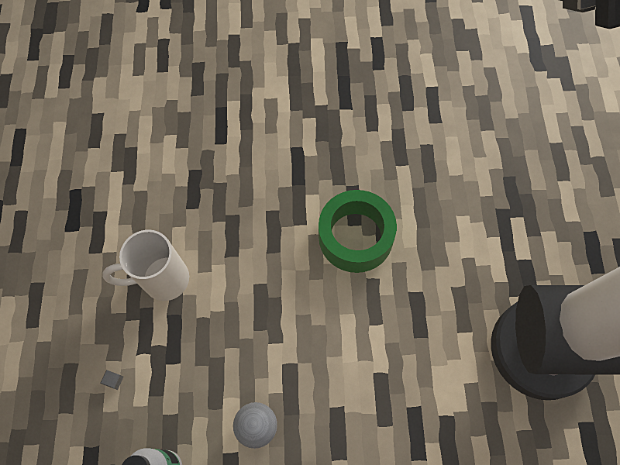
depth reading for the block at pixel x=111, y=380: 80.0 cm
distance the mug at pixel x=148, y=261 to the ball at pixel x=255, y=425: 28.6 cm
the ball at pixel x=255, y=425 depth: 73.8 cm
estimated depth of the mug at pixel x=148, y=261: 86.1 cm
